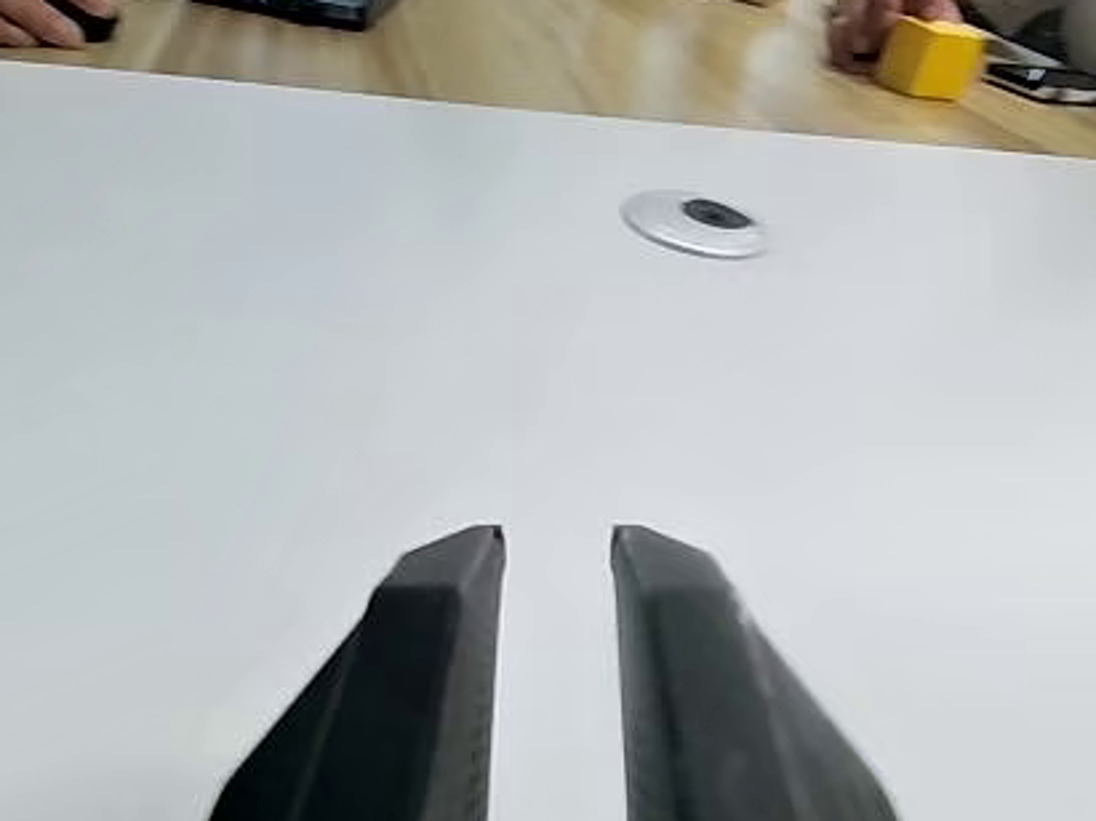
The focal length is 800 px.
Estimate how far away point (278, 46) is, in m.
0.41
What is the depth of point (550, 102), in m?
0.41
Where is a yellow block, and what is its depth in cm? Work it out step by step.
Pixel: (934, 57)
Edges: (887, 50), (981, 69)
Apparent span = sqrt((981 - 887)^2 + (69 - 50)^2) = 96 px
Physical span: about 6.5 cm
Distance from the camera = focal length * physical span / apparent span = 800 * 6.5 / 96 = 54.2 cm
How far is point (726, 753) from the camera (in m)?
0.06
